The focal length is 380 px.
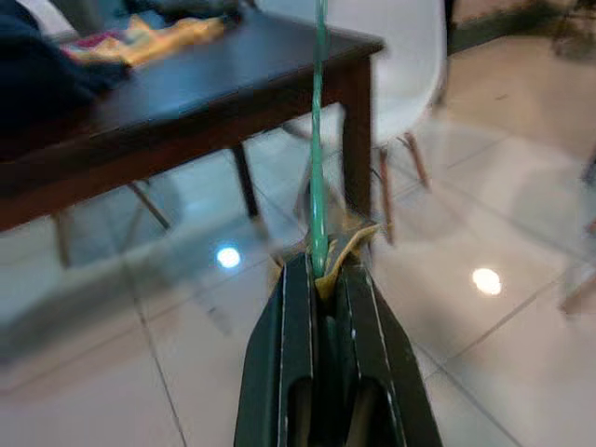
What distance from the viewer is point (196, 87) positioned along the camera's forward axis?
1.546 ft

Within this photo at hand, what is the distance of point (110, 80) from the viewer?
0.518 meters

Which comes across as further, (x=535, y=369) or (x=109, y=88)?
(x=535, y=369)

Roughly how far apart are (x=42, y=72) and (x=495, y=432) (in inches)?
38.24

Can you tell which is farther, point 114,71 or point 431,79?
point 431,79

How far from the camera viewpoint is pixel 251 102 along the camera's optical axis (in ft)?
1.474

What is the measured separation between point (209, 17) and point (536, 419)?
108.9cm

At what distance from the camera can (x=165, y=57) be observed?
0.598m

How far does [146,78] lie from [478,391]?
89.0cm

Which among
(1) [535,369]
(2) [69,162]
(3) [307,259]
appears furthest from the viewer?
(1) [535,369]

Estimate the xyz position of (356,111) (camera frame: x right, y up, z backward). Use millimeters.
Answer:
(88, 164, -558)

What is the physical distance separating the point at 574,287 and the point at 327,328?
3.890 feet

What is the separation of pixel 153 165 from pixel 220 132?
8.5cm

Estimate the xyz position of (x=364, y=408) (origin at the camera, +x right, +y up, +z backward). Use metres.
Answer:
(0.012, -0.032, -0.065)

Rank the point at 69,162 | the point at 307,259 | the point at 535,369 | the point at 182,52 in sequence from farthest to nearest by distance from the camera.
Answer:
1. the point at 535,369
2. the point at 182,52
3. the point at 69,162
4. the point at 307,259

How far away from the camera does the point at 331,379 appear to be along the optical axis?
0.072 meters

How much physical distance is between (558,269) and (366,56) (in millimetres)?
911

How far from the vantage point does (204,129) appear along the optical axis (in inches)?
17.31

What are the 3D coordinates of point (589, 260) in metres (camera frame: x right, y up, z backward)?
(0.828, -0.105, -1.064)

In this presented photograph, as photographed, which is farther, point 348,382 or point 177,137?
point 177,137

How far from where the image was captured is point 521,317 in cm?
95.0

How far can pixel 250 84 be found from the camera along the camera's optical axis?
0.450 meters

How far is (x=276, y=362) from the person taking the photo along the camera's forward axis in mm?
68
